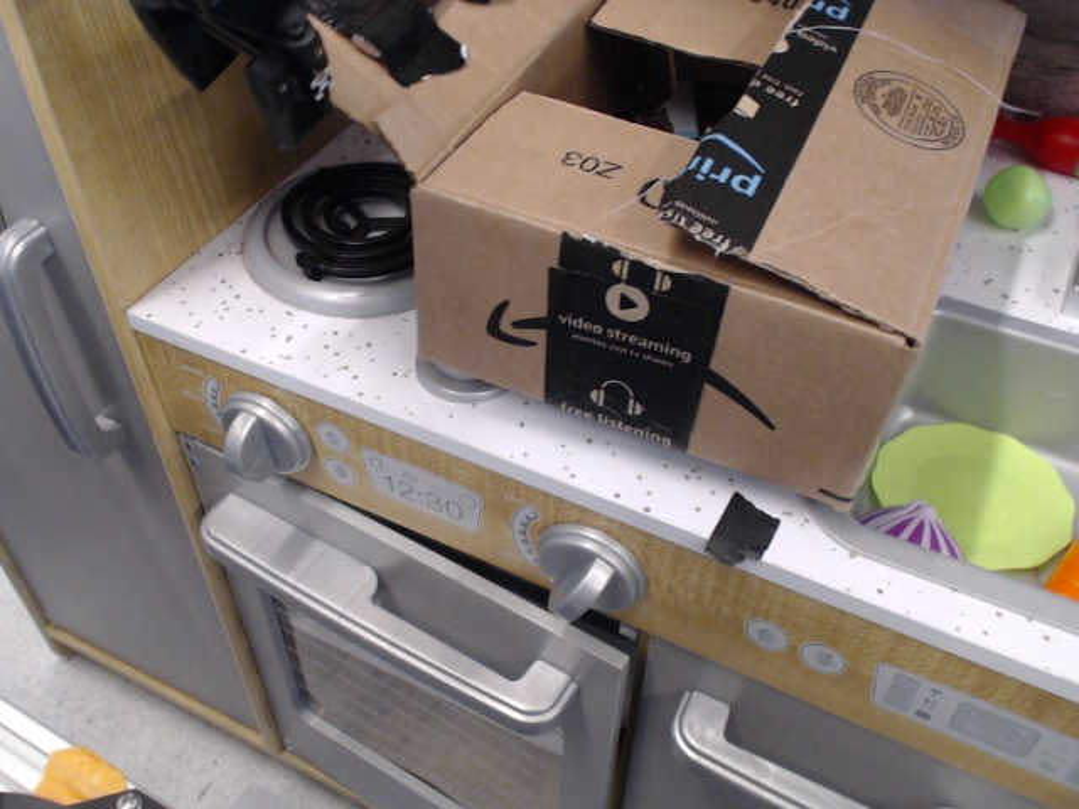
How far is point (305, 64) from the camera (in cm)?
35.8
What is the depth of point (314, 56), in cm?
35.9
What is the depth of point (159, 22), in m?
0.40
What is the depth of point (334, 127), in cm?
42.1
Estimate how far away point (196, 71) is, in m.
0.43
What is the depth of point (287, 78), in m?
0.37
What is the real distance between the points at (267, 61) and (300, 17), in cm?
2.5
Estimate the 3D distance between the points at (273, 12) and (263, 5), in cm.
0.5
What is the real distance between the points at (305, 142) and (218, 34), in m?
0.05
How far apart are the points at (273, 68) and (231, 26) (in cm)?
2.1
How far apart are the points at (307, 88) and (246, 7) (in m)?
0.03
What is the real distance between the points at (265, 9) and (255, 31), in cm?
1.0
